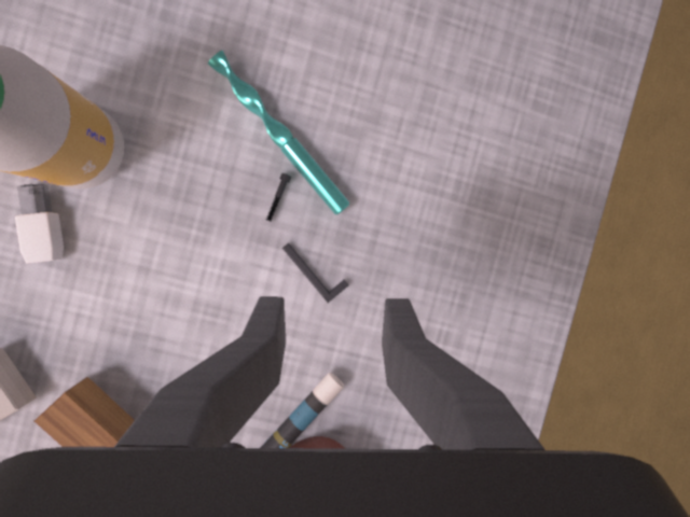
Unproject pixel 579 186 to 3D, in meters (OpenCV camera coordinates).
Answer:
(0.143, -0.044, 0.280)

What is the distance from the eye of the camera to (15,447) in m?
0.244

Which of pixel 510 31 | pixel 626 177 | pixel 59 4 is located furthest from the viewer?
pixel 626 177

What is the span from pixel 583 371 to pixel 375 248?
977 mm

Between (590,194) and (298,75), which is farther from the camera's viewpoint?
(590,194)

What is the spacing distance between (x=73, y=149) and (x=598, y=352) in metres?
1.132

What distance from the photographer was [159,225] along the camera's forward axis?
0.818 ft

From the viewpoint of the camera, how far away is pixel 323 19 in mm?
256

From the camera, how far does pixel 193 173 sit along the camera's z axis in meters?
0.251

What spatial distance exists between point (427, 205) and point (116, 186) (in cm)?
17.2

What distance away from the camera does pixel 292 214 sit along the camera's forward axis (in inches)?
10.17

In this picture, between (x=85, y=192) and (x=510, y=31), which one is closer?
(x=85, y=192)

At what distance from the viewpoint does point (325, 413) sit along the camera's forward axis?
265 mm

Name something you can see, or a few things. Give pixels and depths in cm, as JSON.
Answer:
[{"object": "plug", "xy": [38, 225], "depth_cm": 23.0}, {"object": "bottle", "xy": [53, 127], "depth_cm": 17.3}, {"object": "block", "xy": [85, 417], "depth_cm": 22.3}, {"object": "hex key", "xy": [313, 277], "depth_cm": 25.7}, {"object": "marker", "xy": [305, 413], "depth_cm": 25.2}, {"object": "bolt", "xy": [278, 194], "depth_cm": 25.2}]

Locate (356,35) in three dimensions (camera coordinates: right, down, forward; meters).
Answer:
(0.006, -0.126, 0.259)

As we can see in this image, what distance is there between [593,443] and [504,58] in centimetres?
106.7

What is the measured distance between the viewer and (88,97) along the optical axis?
9.54 inches

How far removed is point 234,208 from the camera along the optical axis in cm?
25.4
